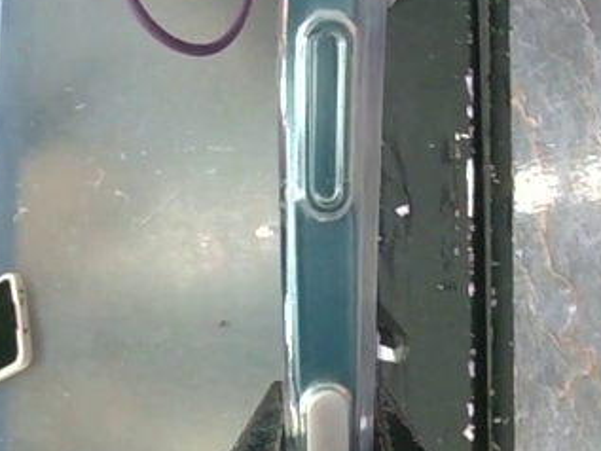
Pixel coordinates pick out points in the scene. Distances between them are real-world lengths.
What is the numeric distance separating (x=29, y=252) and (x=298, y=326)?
633 mm

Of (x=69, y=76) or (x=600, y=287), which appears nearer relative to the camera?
(x=600, y=287)

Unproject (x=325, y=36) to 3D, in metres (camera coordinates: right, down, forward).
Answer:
(0.003, -0.019, 0.084)

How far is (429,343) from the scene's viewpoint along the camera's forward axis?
43.7 centimetres

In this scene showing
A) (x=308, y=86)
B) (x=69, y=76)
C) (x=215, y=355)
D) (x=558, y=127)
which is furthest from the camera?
(x=69, y=76)

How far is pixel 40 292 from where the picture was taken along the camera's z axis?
0.667 meters

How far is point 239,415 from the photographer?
0.513m

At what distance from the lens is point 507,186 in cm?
42.6

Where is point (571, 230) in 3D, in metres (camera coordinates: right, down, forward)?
(0.134, 0.002, 0.399)

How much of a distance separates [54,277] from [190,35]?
8.64 inches

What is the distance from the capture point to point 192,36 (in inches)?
23.46

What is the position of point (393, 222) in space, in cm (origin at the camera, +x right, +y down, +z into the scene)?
(5.3, -0.1, 46.5)

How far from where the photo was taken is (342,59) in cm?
8.4

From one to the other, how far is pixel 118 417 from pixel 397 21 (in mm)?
333

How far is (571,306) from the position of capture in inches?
15.46

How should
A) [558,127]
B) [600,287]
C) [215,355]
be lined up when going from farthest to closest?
[215,355], [558,127], [600,287]

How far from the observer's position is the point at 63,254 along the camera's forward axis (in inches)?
25.75

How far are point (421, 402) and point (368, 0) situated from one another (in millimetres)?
374

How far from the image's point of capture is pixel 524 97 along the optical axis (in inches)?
16.85

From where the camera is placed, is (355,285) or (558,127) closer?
(355,285)

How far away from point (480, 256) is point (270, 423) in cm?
32.6

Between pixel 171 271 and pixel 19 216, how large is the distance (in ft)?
0.649

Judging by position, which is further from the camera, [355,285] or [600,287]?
[600,287]
